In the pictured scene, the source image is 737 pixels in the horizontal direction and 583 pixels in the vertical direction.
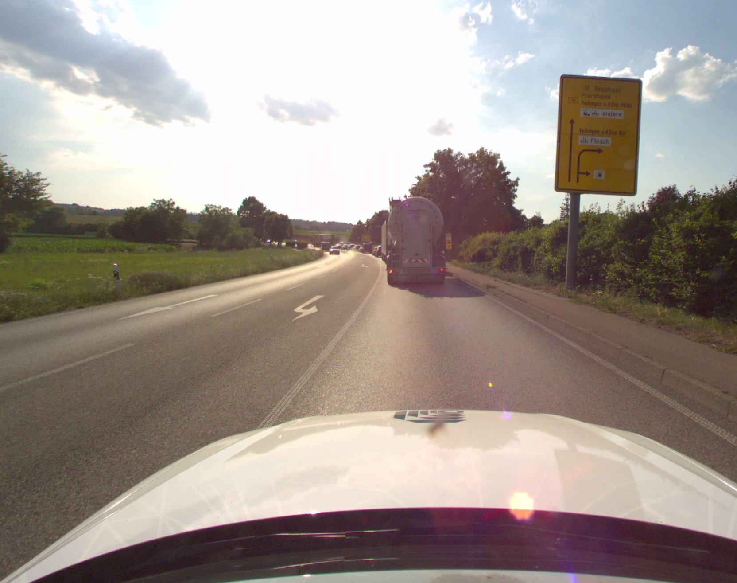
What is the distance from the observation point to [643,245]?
907cm

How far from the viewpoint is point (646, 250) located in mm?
9119

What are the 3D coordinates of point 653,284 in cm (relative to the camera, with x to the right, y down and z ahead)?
(619, -12, 860)

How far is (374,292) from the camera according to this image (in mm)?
15029

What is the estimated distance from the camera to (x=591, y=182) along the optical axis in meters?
11.7

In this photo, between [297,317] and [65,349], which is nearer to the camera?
[65,349]

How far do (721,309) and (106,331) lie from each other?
11161mm

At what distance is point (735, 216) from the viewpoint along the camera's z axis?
698 centimetres

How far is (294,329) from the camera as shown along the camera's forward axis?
28.1ft

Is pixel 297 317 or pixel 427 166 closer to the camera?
pixel 297 317

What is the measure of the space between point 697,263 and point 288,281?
1655 cm

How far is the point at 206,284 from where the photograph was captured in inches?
756

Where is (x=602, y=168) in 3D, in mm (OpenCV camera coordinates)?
(7094, -3644, 11891)

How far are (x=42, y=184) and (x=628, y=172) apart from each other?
51456 millimetres

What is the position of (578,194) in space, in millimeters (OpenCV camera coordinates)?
(7755, -3475, 14614)

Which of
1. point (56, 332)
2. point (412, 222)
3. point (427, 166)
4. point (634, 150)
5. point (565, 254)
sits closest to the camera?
point (56, 332)

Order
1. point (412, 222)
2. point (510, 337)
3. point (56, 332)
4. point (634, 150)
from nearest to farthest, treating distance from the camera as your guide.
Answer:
point (510, 337), point (56, 332), point (634, 150), point (412, 222)

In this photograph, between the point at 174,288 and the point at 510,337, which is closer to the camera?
the point at 510,337

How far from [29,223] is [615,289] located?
55.0 m

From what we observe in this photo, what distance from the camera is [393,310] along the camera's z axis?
1059cm

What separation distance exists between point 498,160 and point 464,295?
3574 cm

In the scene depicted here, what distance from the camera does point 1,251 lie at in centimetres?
4296

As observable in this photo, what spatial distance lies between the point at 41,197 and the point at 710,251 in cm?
5340
